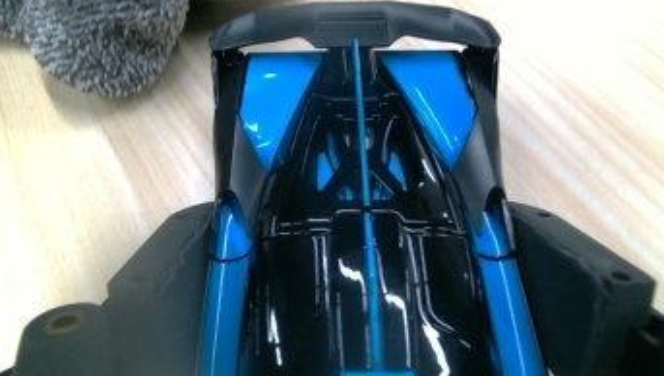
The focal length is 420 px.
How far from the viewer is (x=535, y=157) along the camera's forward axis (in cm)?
12.5

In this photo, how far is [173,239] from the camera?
77mm

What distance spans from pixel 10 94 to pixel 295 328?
0.13 meters

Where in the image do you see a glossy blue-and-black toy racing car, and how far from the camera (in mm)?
[359, 254], 77 mm

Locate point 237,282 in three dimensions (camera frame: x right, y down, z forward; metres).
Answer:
(-0.017, 0.017, 0.075)

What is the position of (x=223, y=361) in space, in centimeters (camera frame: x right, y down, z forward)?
(-1.8, 2.9, 6.8)

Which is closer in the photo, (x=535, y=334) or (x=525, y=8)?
(x=535, y=334)

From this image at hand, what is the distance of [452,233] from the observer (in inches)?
3.13

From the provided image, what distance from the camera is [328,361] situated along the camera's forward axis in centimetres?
7.0

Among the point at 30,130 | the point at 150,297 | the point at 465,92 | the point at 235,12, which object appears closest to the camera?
the point at 150,297

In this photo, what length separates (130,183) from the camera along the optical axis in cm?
11.9

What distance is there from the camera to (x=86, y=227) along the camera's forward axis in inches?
4.40

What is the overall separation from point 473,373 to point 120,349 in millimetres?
57

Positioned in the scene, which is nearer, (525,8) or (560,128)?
(560,128)

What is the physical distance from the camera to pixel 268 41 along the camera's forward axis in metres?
0.10

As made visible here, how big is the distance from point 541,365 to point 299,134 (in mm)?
61

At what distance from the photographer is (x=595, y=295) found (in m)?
0.07

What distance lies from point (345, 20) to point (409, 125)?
0.03m
